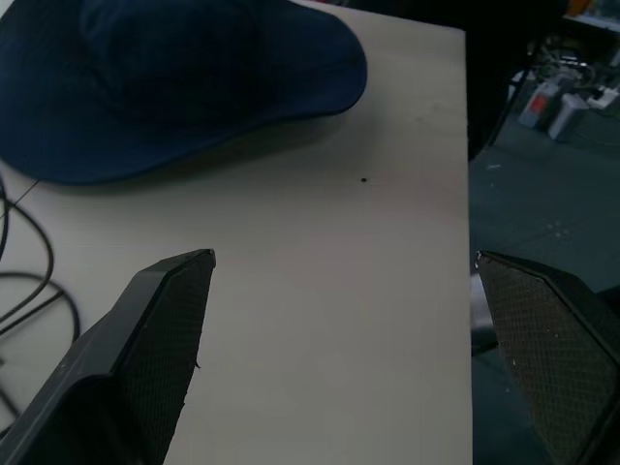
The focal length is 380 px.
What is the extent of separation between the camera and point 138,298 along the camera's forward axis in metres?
0.069

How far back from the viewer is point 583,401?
0.063 metres

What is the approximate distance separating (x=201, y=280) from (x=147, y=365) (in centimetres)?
2.9

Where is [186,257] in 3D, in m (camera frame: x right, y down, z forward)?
(-0.029, 0.005, 0.090)

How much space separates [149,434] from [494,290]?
0.265ft

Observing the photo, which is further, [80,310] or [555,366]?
[80,310]

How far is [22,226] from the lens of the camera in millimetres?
275

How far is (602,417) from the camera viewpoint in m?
0.060

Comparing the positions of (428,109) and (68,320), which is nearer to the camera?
(68,320)

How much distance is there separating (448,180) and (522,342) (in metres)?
0.304

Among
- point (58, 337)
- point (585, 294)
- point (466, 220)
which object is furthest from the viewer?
point (466, 220)

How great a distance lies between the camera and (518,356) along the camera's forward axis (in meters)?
0.082

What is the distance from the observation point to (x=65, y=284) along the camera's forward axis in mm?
251

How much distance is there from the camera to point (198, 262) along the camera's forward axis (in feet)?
0.290

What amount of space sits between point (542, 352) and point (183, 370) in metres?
0.072

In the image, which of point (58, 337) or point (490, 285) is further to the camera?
point (58, 337)

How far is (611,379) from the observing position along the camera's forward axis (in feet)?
0.190

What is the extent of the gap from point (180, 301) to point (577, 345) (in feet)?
0.240

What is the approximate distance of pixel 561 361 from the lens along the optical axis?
69 mm

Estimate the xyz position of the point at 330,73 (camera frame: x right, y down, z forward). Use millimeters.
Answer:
(21, -160, 377)

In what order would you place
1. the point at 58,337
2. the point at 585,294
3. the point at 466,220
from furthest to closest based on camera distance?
the point at 466,220 → the point at 58,337 → the point at 585,294

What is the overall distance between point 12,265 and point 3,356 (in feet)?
0.214

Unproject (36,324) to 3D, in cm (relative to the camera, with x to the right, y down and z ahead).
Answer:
(-16.9, 5.6, 23.3)
